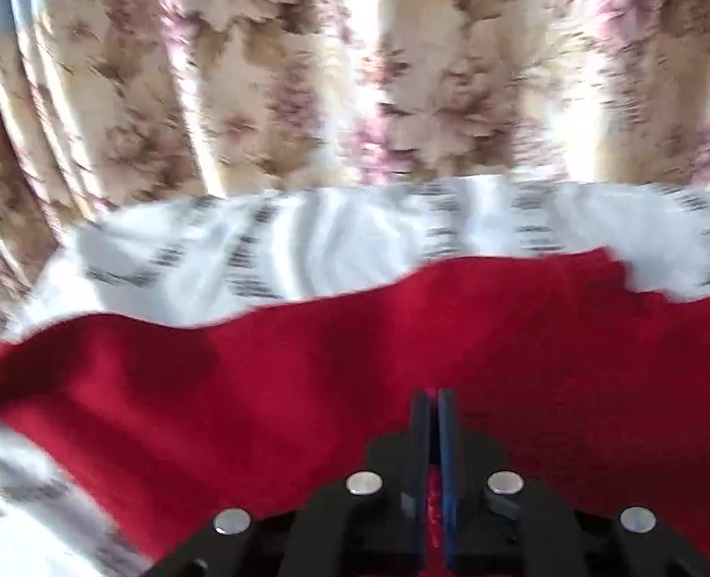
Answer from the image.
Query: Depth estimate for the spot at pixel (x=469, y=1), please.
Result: 36.7 centimetres
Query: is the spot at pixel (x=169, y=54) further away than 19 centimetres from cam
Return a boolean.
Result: True
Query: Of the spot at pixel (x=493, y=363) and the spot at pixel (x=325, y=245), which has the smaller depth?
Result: The spot at pixel (x=493, y=363)
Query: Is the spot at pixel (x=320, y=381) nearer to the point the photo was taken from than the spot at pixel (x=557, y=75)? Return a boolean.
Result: True
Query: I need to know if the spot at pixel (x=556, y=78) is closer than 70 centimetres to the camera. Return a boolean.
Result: True
